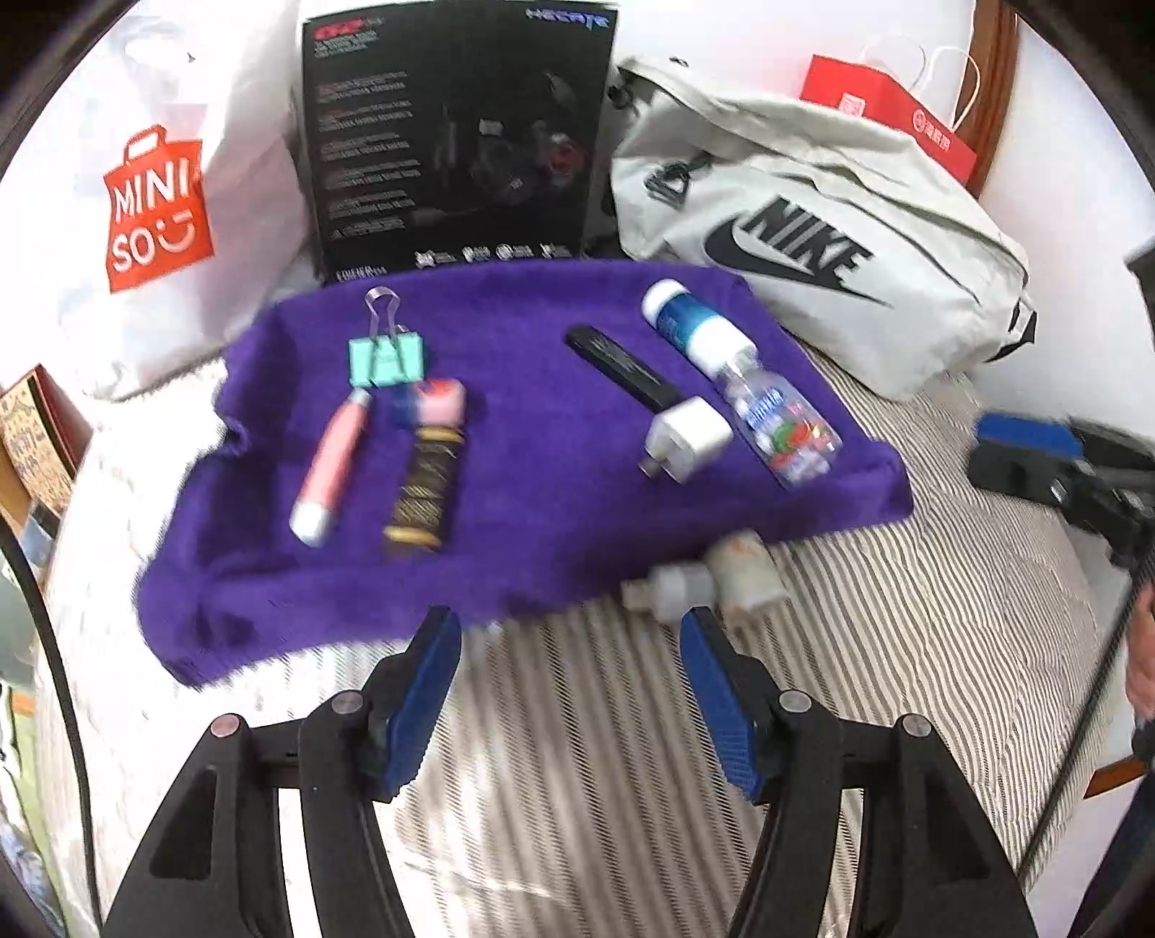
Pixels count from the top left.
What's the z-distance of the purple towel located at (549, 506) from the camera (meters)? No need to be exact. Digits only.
0.20
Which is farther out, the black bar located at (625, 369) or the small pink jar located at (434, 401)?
black bar
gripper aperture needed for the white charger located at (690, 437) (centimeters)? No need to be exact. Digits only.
3
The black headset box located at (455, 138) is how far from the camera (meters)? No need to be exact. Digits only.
0.22
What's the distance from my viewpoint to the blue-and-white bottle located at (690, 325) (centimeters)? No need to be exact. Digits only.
25
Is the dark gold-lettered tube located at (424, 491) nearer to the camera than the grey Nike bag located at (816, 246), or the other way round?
dark gold-lettered tube
